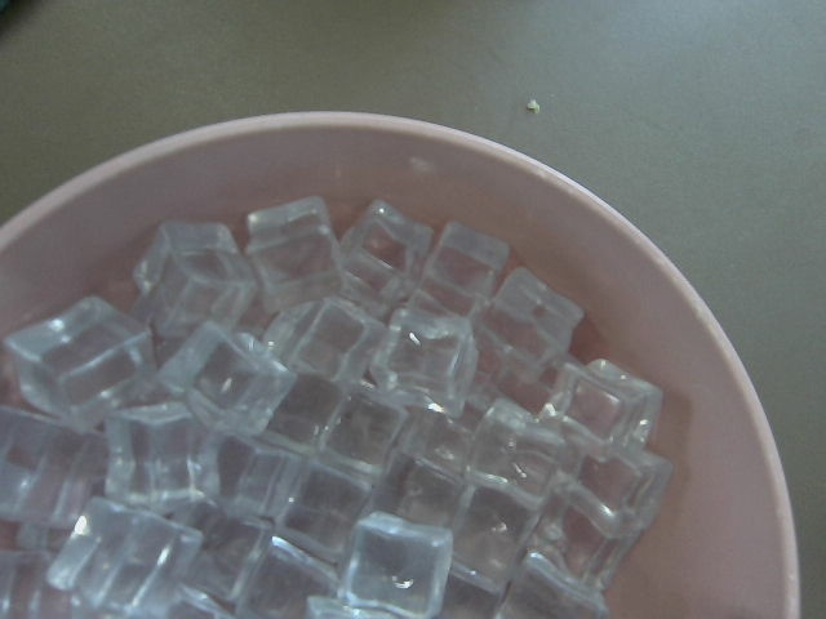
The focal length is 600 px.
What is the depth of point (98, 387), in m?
0.140
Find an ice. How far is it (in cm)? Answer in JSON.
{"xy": [84, 360], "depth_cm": 13.7}
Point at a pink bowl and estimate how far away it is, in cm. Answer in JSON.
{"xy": [718, 555], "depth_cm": 15.2}
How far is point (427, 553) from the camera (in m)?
0.155
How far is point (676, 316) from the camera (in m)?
0.146
